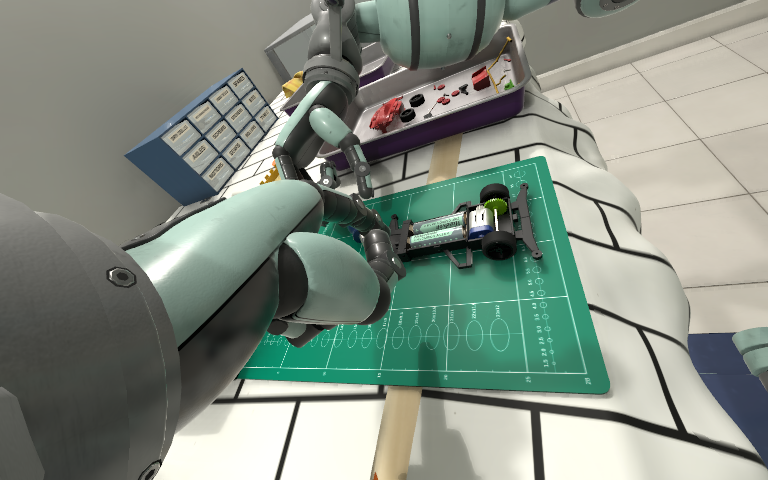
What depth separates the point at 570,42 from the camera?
5.141 ft

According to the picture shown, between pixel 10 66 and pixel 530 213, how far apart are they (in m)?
0.901

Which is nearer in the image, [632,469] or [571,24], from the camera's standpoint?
[632,469]

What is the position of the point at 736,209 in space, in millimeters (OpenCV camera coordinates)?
(1035, -90, 902)

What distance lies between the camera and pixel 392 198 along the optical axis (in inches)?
14.43

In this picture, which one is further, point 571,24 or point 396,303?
point 571,24

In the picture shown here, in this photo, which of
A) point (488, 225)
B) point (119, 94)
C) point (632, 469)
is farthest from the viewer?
point (119, 94)

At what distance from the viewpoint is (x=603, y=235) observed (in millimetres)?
245

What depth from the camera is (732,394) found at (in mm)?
526

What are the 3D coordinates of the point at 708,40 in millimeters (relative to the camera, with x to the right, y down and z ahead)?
(1514, -931, 1433)

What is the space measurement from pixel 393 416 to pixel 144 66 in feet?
3.243

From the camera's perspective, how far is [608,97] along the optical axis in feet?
4.848

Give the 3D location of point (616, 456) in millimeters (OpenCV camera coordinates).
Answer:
(111, 103, 146)

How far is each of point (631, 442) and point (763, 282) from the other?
1031 mm

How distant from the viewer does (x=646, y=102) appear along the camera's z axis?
1.345 m

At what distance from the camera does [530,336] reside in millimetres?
197

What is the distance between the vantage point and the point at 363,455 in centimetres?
19.5

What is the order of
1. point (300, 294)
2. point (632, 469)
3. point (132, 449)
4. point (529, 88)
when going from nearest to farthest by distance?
point (132, 449) < point (300, 294) < point (632, 469) < point (529, 88)

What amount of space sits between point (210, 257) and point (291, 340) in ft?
0.284

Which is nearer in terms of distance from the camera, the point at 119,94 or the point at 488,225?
the point at 488,225

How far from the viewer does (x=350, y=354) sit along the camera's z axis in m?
0.247

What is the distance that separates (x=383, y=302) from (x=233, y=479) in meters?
0.210

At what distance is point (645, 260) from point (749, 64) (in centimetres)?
177.0
